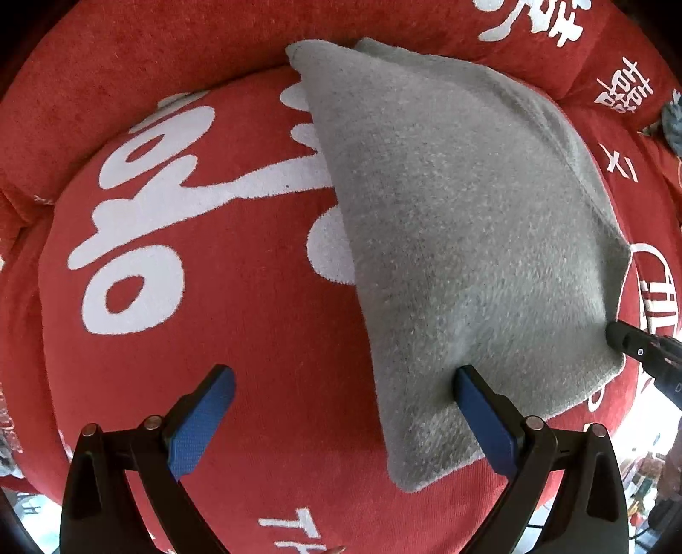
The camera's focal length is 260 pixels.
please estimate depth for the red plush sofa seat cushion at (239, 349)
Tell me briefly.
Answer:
14.3 centimeters from the camera.
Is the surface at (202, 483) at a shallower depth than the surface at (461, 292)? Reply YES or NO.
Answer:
NO
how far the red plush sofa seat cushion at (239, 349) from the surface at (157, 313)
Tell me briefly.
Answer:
6.7 centimeters or so.
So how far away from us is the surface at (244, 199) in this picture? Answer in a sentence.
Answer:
That's 15.2 centimeters.
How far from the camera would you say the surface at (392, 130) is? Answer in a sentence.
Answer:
That's 12.4 centimeters.
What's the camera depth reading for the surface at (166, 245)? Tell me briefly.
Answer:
Close to 14.8 centimeters.
